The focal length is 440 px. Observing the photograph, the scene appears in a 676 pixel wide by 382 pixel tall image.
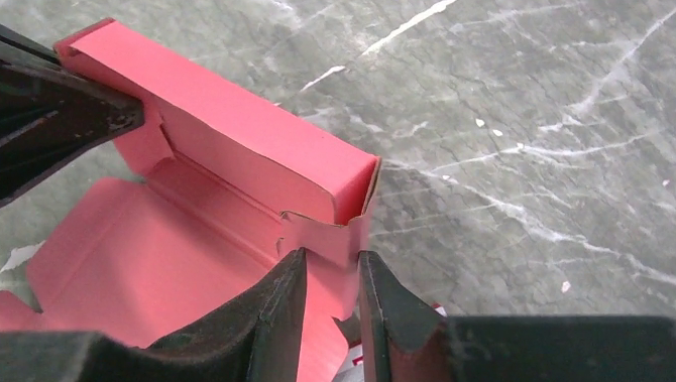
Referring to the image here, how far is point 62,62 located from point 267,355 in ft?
0.502

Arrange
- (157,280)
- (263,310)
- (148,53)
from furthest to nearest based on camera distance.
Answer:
(157,280)
(148,53)
(263,310)

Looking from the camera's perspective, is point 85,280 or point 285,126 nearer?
point 285,126

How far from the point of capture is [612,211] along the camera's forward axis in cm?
21.6

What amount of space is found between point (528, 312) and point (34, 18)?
32.7cm

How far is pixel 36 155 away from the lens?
17.7cm

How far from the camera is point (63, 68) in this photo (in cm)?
17.4

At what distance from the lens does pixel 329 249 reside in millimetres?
148

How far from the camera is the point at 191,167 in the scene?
231 millimetres

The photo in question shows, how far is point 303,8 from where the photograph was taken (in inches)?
10.13

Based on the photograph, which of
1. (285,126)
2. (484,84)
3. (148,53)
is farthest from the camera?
(484,84)

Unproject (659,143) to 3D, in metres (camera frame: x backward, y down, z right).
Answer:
(-0.221, -0.025, 0.167)

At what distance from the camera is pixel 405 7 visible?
252mm

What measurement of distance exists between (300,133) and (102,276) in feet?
0.447

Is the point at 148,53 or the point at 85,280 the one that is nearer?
the point at 148,53

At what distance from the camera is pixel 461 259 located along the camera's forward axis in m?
0.216

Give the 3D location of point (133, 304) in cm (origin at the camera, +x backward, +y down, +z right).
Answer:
(-20.6, 5.4, -9.6)

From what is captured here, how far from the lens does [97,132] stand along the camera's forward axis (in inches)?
7.57

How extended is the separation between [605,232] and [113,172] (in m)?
0.260

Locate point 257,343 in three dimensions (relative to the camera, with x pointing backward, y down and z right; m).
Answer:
(-0.076, 0.027, -0.014)

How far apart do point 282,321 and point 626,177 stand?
0.667ft

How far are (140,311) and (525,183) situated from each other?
0.199 meters

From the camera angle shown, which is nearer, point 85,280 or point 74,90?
point 74,90
